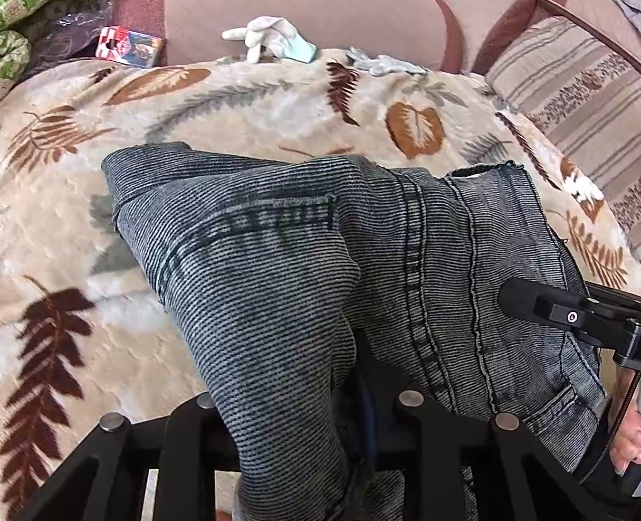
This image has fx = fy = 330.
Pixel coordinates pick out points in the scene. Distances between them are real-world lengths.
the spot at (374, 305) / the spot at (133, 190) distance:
0.103 m
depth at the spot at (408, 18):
0.554 m
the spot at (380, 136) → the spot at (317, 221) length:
0.316 m
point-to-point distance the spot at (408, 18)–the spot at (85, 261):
0.747 m
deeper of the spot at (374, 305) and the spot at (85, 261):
the spot at (85, 261)
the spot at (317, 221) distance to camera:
0.098 m
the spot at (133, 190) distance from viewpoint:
0.109 m
